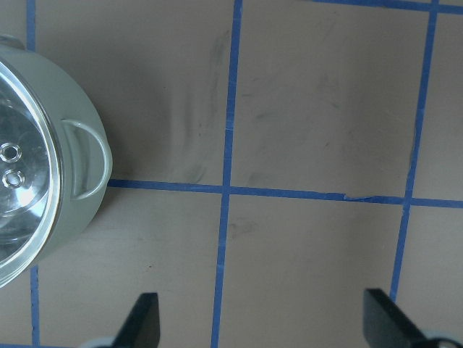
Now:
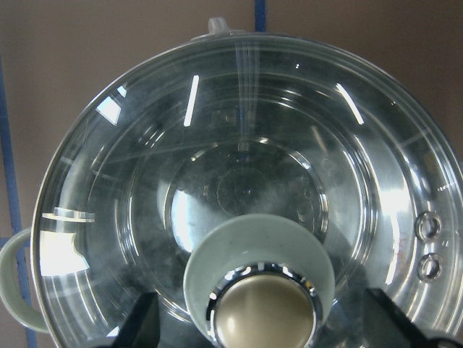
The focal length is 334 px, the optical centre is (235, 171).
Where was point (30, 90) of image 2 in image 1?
out of view
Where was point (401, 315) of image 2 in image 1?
on the gripper
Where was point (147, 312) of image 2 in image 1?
on the gripper
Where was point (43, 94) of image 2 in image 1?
out of view
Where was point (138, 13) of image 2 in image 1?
out of view
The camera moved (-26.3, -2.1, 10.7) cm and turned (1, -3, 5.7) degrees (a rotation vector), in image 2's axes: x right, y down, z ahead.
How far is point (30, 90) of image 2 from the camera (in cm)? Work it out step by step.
In image 1: out of view, so can't triangulate
Depth by eye ≈ 30.6 cm
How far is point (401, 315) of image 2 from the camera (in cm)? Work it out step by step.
In image 1: it moves with the camera, so can't triangulate
Depth by eye ≈ 12.0 cm
